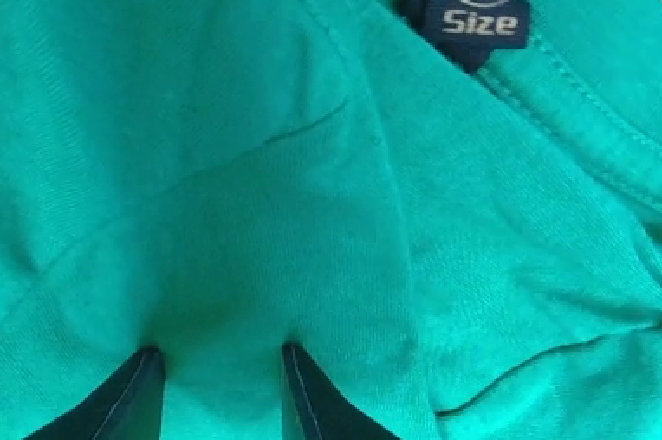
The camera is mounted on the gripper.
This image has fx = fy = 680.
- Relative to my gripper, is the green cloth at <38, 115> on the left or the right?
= left
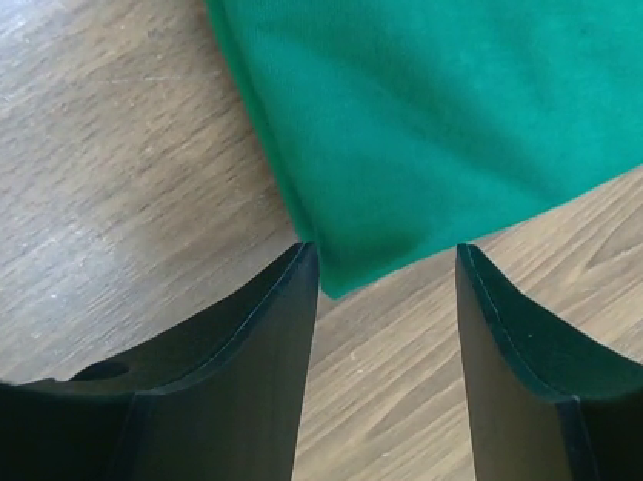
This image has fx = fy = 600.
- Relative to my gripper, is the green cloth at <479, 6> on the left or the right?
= right
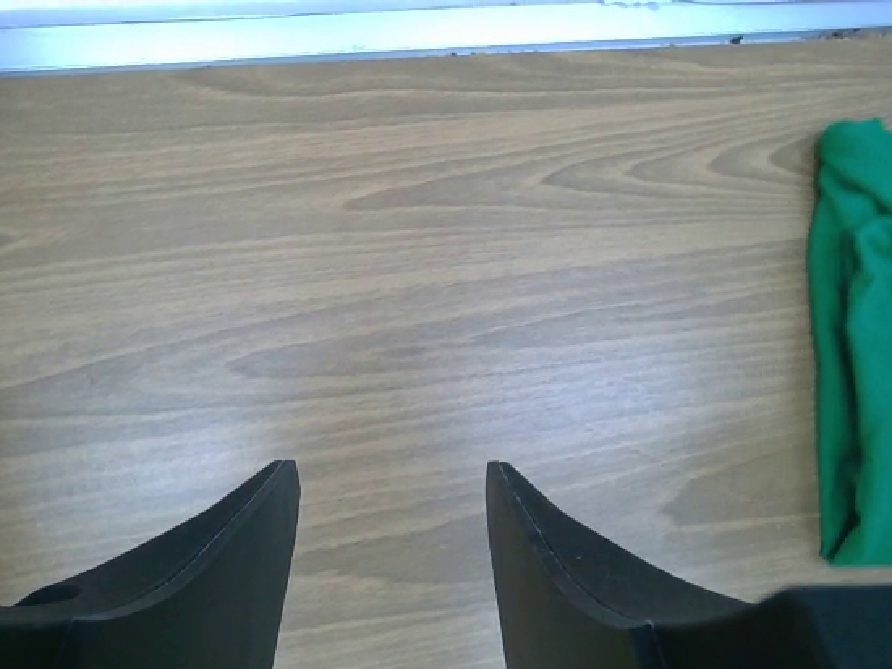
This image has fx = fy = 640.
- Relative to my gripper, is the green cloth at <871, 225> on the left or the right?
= right
